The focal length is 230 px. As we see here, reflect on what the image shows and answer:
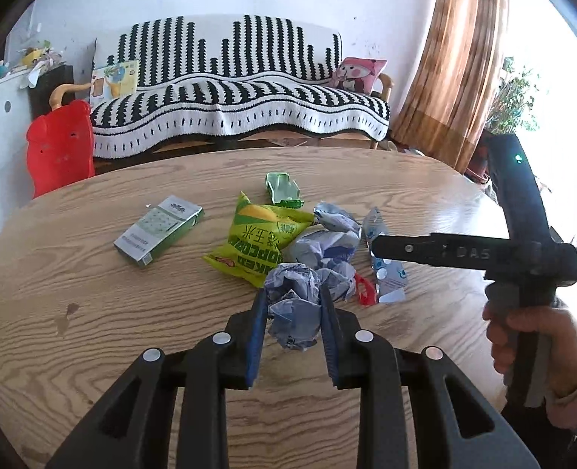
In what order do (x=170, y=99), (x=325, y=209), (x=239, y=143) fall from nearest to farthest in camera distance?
(x=325, y=209) → (x=170, y=99) → (x=239, y=143)

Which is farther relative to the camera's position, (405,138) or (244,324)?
(405,138)

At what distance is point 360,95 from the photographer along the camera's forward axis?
1.008 m

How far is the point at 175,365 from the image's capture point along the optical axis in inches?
2.58

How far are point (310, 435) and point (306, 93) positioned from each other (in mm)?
1075

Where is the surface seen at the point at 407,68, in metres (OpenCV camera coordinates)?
(1.161, -1.639, 1.622)

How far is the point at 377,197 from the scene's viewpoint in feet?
1.160

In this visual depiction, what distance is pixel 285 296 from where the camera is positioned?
0.112 m

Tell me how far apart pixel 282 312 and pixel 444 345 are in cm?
19.0

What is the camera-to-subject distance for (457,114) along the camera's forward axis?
1.465 metres

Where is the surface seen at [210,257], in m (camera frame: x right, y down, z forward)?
(-0.070, 0.020, 0.200)

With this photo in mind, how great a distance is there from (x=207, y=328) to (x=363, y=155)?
46.2 centimetres

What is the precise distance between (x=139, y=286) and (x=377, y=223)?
26.0 cm

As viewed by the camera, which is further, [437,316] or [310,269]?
[437,316]

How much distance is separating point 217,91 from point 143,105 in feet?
0.975

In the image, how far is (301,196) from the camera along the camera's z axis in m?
0.325

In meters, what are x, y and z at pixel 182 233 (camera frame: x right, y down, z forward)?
(-0.117, -0.001, 0.239)

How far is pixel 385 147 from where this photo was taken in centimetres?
183.5

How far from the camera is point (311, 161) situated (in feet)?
1.352

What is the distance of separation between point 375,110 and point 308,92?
38.8 cm

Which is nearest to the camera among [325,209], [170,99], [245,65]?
[325,209]

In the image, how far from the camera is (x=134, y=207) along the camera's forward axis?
10.40 inches

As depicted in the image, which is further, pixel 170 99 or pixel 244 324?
pixel 170 99
